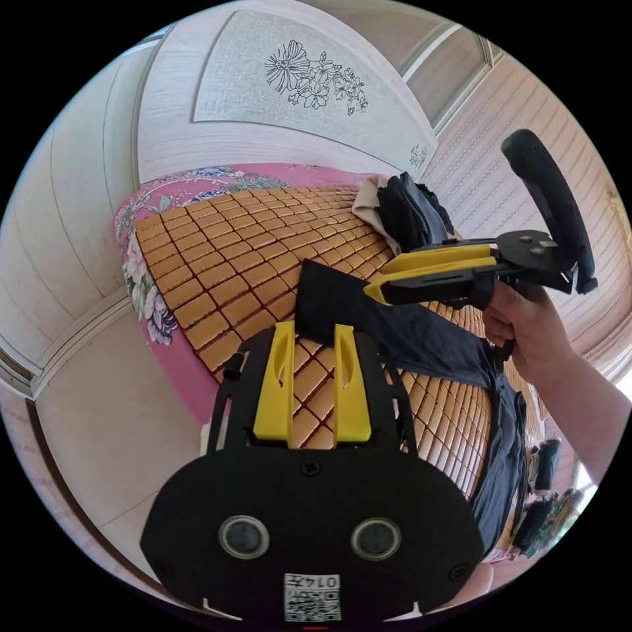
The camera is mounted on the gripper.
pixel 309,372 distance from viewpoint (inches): 8
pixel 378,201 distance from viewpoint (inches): 17
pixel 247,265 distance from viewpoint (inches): 9
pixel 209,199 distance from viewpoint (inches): 10
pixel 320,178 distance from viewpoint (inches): 20
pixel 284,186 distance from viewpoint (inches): 16
